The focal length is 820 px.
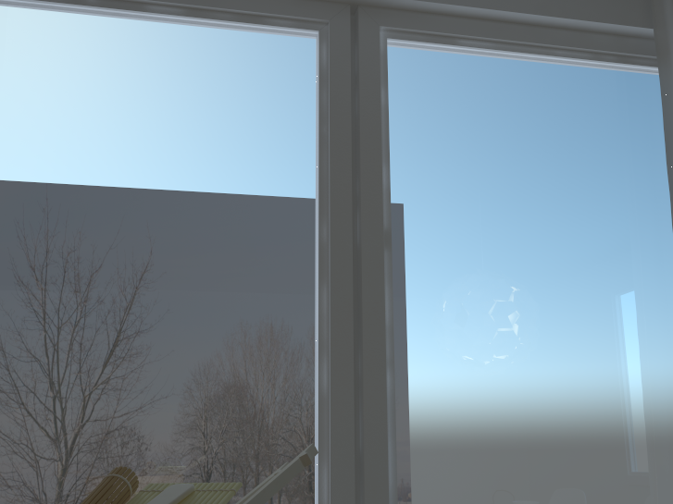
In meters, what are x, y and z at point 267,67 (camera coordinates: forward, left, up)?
(2.38, 0.20, 0.54)

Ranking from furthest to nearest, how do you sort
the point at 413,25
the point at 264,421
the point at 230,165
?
the point at 413,25 → the point at 230,165 → the point at 264,421

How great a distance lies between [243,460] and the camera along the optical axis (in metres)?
2.11

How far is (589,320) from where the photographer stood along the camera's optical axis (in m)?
2.39

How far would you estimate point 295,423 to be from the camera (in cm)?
216

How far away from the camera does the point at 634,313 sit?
7.97 ft

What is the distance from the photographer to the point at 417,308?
7.54ft

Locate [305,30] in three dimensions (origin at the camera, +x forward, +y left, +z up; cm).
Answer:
(242, 9, 66)

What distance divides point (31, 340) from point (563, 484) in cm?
146

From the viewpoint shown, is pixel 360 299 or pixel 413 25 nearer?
pixel 360 299

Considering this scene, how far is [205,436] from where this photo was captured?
211 cm

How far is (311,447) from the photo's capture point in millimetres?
904

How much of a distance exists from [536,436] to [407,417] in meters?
0.38

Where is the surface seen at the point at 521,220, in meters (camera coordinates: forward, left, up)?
(2.43, -0.55, 0.09)

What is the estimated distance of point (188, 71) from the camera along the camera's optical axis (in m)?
2.33

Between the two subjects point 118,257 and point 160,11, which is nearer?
point 118,257

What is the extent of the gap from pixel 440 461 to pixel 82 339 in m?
0.99

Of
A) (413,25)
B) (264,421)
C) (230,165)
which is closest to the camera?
(264,421)

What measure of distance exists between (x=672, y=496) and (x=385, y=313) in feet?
3.22

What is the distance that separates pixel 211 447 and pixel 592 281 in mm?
1203

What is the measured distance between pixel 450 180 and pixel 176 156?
792 millimetres

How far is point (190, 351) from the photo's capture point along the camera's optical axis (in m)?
2.15

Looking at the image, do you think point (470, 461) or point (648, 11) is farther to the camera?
point (648, 11)
